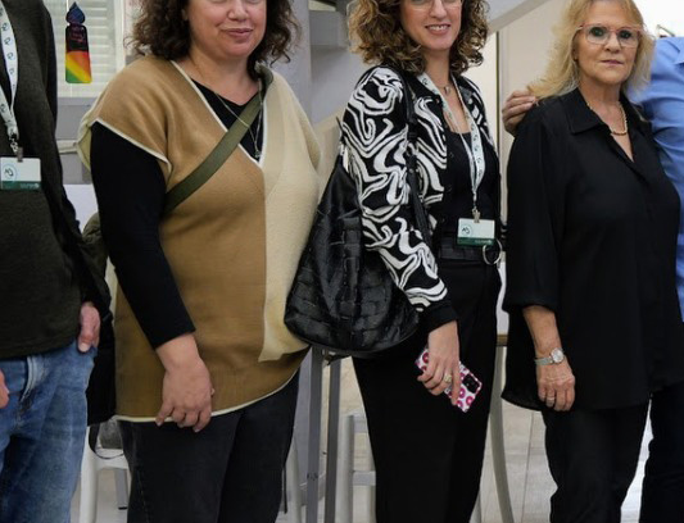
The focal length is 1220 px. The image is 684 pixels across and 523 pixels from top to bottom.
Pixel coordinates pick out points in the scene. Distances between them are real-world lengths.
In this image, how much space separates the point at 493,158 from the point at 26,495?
3.65 ft

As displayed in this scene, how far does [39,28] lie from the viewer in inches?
84.3

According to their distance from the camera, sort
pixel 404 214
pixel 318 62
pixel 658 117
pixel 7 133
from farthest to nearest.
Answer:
pixel 318 62
pixel 658 117
pixel 404 214
pixel 7 133

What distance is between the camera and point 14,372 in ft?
6.46

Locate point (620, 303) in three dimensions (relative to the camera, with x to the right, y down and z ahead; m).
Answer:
(0.58, 0.09, 2.52)

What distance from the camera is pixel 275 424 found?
2.36 metres

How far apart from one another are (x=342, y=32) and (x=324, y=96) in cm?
27

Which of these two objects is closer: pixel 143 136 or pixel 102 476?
pixel 143 136

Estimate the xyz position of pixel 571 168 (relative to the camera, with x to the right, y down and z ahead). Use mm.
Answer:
(473, -192, 2501)

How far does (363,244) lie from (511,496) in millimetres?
2271

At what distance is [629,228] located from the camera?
250 cm

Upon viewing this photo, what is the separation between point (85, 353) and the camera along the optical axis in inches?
82.3

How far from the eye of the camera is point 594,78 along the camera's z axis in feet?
8.49

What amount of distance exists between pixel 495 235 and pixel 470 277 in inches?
5.0

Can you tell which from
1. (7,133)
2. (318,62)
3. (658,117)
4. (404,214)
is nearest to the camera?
(7,133)

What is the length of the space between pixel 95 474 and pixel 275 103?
4.69ft

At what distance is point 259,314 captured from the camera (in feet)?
7.48

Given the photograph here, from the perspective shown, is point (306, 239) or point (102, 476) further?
point (102, 476)

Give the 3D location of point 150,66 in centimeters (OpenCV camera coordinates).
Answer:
(-34, -35, 224)

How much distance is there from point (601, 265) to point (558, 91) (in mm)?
410

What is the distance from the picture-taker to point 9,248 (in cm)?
194

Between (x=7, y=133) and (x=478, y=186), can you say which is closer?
(x=7, y=133)

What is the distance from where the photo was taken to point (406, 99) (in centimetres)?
233
